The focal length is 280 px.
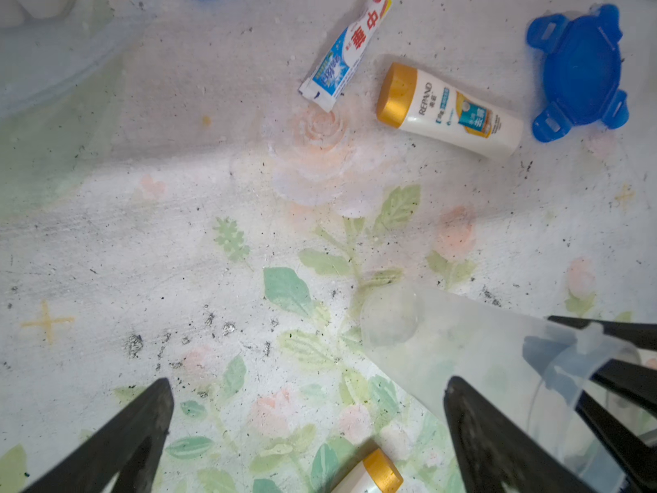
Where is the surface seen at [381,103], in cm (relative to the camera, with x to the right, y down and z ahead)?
(4.1, -10.7, 22.0)

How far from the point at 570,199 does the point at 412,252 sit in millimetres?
178

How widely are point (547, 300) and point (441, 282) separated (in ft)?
0.419

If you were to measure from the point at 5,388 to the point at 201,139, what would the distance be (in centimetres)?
22.0

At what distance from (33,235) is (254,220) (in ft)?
0.493

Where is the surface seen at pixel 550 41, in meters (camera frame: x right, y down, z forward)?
(0.194, -0.169, 0.250)

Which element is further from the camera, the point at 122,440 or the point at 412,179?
the point at 412,179

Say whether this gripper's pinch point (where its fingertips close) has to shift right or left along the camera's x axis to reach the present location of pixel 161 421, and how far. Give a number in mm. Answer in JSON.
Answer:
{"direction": "left", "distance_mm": 48}

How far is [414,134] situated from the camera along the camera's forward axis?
0.790 feet

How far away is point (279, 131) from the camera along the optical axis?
0.692 ft

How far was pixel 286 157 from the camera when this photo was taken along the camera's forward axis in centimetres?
21.5

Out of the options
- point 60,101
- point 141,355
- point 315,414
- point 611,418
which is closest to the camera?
point 611,418

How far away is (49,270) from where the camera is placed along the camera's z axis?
0.185 m

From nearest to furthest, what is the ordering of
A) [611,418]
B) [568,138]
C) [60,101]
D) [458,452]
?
1. [458,452]
2. [611,418]
3. [60,101]
4. [568,138]

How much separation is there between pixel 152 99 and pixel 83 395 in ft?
0.703

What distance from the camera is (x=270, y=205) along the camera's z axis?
0.217m

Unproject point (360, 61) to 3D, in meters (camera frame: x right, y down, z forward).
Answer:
(0.025, -0.139, 0.220)

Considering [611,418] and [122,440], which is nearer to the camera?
[122,440]

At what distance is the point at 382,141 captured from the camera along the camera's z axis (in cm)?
23.4

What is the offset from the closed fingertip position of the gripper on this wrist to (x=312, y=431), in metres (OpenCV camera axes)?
(-0.009, 0.110, 0.160)

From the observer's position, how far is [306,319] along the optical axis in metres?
0.239

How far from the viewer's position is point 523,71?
25.9cm

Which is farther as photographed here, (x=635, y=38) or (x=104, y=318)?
(x=635, y=38)

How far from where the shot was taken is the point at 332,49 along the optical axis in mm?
202

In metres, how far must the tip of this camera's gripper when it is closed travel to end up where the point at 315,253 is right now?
0.143

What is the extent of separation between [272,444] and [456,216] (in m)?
0.255

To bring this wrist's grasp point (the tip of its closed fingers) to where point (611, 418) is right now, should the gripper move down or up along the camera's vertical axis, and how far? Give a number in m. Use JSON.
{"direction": "down", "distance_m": 0.031}
